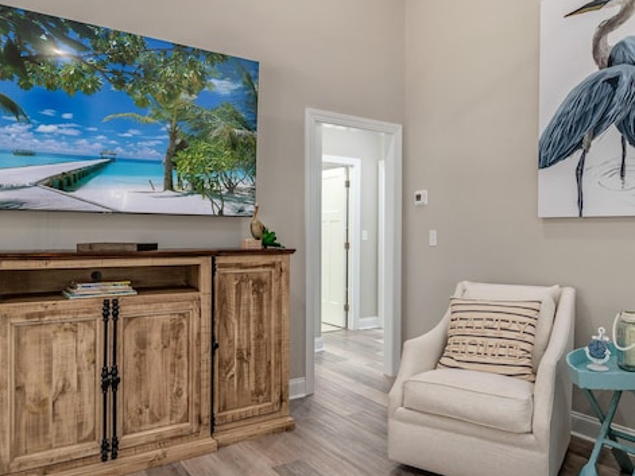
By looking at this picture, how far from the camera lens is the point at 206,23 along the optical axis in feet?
11.0

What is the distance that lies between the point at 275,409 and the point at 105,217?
1468 millimetres

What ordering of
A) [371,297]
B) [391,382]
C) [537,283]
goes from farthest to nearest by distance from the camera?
1. [371,297]
2. [391,382]
3. [537,283]

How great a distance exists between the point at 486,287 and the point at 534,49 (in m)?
1.53

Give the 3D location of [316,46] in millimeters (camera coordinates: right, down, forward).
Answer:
(-2, -1367, 3763)

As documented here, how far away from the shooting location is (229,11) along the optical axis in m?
3.42

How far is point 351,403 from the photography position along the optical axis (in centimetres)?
354

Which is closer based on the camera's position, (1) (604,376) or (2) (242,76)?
(1) (604,376)

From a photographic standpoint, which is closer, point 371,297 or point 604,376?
point 604,376

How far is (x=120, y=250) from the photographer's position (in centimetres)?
266

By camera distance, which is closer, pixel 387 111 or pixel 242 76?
pixel 242 76

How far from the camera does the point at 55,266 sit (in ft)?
8.12

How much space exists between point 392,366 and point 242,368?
5.21ft

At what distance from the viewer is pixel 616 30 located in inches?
107

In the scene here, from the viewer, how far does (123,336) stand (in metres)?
2.64

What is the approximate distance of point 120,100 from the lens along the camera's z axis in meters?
2.96

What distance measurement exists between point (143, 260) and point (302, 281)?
1.29m

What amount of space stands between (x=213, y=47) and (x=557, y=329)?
2.63 m

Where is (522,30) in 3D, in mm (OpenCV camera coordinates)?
(1309, -1324, 3244)

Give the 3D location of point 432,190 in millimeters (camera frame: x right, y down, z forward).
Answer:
(885, -362, 3943)

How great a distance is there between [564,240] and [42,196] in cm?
288

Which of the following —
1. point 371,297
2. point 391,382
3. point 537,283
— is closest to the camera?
point 537,283

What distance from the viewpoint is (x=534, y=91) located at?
3160 millimetres
